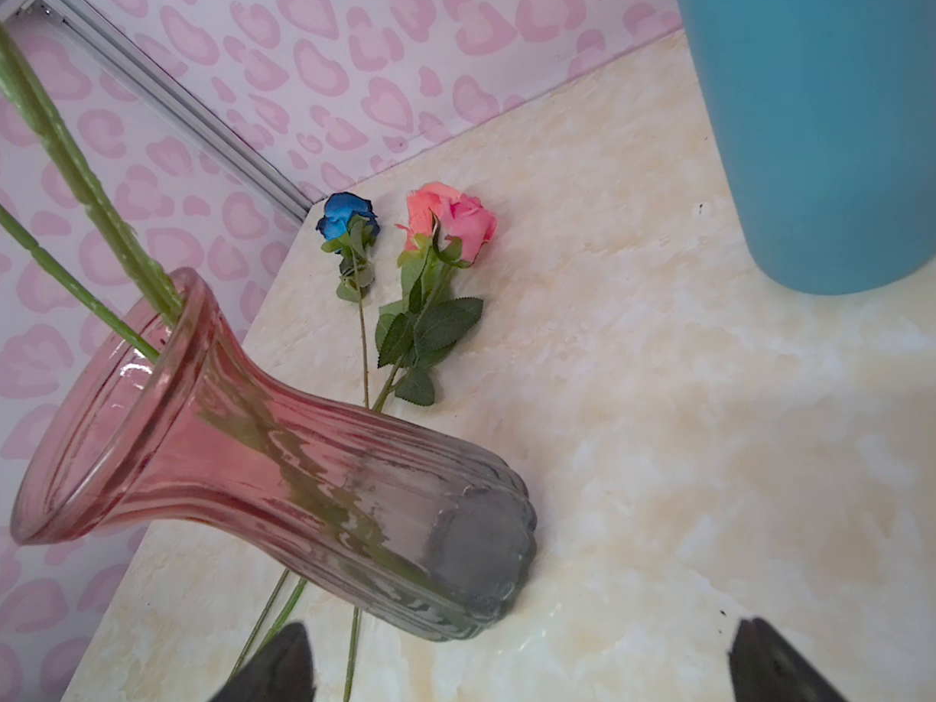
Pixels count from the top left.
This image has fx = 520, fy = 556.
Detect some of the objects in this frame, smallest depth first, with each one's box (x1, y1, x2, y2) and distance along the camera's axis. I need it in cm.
pink glass vase: [11, 268, 536, 640]; 25.0 cm
pink flower: [398, 182, 497, 265]; 43.8 cm
blue rose: [316, 192, 379, 241]; 59.0 cm

